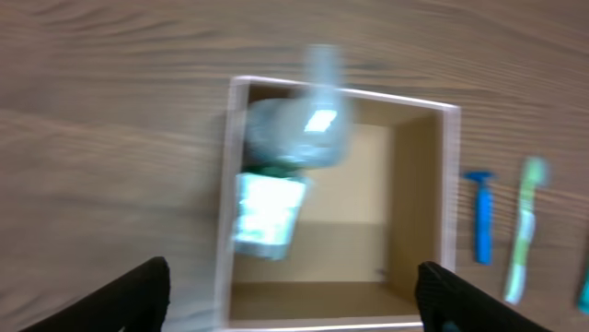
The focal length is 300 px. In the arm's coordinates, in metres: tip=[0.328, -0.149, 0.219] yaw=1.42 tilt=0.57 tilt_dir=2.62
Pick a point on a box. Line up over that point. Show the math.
Box: pixel (377, 221)
Going straight down, the gripper lands at: (248, 216)
Offset right in the image ≈ 0.149 m
Offset up in the image ≈ -0.012 m
Image right, in the arm's axes = (cos(yaw), sin(yaw)) = (cos(1.42), sin(1.42)) = (0.150, 0.989)
Image up, in the arm's axes = (-sin(yaw), cos(yaw)) = (-0.989, 0.150)
Move = offset right * image right + offset up * image up = 0.149 * (0.150, 0.989) + (-0.012) * (-0.989, 0.150) = (0.034, 0.146) m
New position = tip + move = (0.328, -0.149) + (0.034, 0.146) = (0.362, -0.003) m
Distance to move = sqrt(0.034^2 + 0.146^2) = 0.150 m
Lined up before moving (within 0.02 m)? 0.150 >= 0.02, so no
